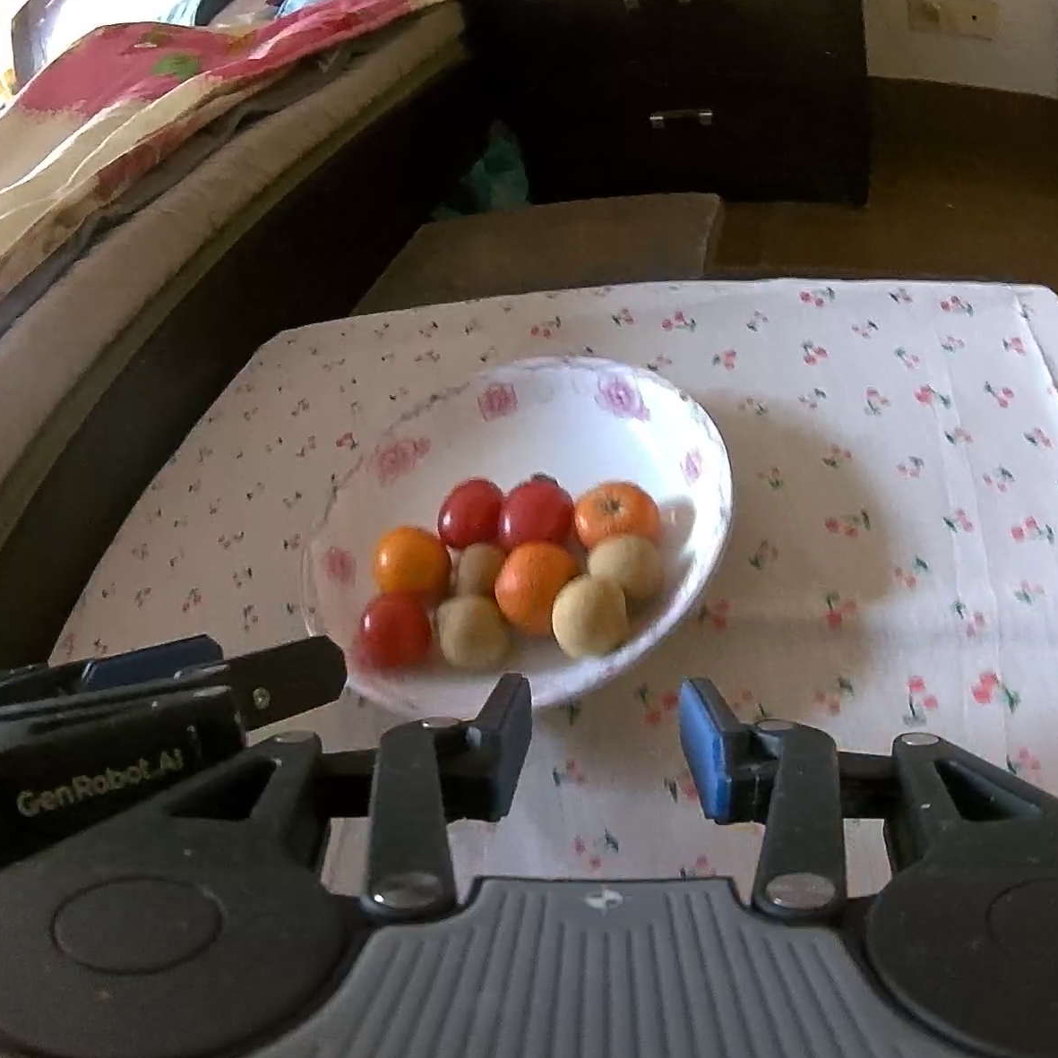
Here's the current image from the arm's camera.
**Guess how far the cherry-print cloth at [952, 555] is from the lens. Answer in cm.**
24.4 cm

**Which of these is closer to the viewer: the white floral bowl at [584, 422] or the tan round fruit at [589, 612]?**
the tan round fruit

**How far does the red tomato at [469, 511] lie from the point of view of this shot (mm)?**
275 mm

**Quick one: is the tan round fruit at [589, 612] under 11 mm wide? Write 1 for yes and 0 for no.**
0

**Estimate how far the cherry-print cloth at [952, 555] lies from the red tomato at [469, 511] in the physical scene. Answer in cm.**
20.0 cm

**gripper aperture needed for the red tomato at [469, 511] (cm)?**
2.6 cm

